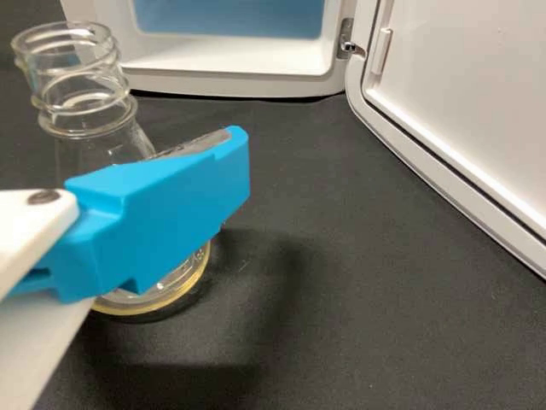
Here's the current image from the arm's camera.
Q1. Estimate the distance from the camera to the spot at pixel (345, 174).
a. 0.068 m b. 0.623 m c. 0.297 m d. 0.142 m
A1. c. 0.297 m

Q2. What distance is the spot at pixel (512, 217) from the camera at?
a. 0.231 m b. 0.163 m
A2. a. 0.231 m

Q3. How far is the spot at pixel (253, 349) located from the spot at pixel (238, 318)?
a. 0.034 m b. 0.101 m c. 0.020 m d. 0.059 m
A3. c. 0.020 m

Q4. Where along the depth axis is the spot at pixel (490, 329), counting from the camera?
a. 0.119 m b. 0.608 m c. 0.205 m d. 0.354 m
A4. c. 0.205 m

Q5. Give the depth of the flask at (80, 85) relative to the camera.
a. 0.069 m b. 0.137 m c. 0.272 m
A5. b. 0.137 m

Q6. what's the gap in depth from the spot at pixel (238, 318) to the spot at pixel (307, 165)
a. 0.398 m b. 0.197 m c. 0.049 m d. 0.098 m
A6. d. 0.098 m

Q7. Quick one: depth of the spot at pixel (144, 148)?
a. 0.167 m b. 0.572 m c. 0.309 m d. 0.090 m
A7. a. 0.167 m

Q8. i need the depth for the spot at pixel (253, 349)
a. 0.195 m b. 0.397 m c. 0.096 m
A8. a. 0.195 m

